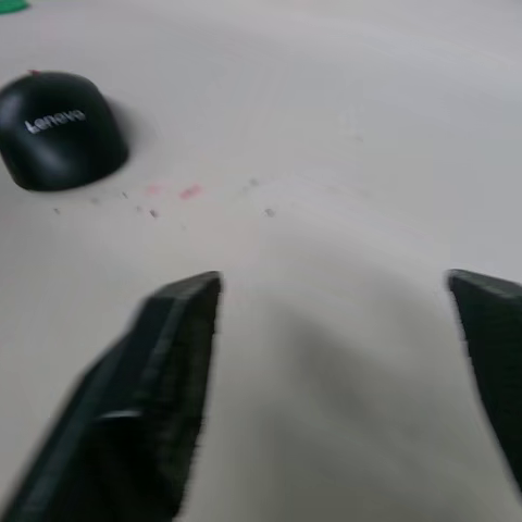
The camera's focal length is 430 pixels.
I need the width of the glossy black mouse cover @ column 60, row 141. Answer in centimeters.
I'd put it at 5.8cm.
